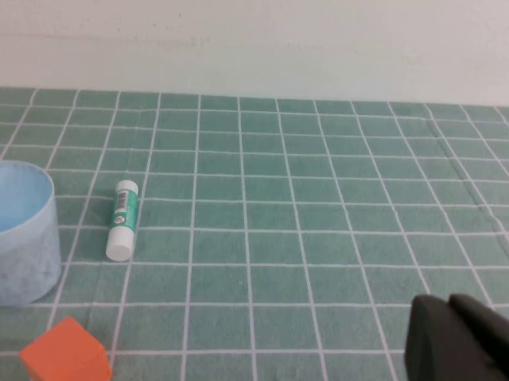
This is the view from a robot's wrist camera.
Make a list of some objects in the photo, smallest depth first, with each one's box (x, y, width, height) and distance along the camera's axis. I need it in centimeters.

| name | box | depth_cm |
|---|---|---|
| orange block | [20, 317, 92, 64] | 28.8 |
| light blue cup | [0, 160, 61, 146] | 32.2 |
| white and green tube | [106, 180, 32, 81] | 38.3 |

